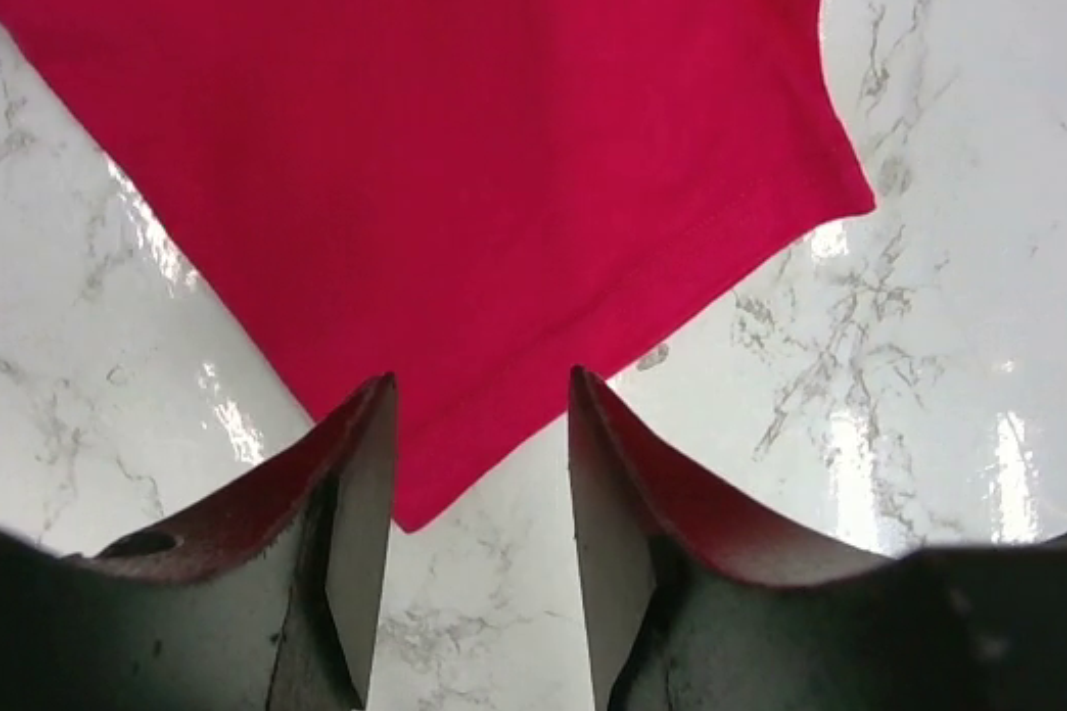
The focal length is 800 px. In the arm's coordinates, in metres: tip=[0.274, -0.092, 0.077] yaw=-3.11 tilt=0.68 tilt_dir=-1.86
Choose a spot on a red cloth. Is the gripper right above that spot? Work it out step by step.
Red cloth: at (456, 74)
Going straight down, the gripper lands at: (419, 306)
Offset right in the picture: about 0.011 m
Offset up in the picture: about 0.060 m
Picture right, in the arm's axes = (cos(yaw), sin(yaw)) = (cos(-3.11), sin(-3.11)) = (-1.000, -0.032)
Picture up, in the arm's axes = (-sin(yaw), cos(yaw)) = (0.032, -1.000)
Move = offset right * picture right + offset up * picture up = 0.011 * (-1.000, -0.032) + 0.060 * (0.032, -1.000) = (-0.009, -0.060) m
Target = tip + move = (0.274, -0.092) + (-0.009, -0.060) = (0.265, -0.152) m
Length of the move = sqrt((-0.009)^2 + (-0.060)^2) = 0.061 m
Lined up (within 0.02 m)? 0.061 >= 0.02, so no
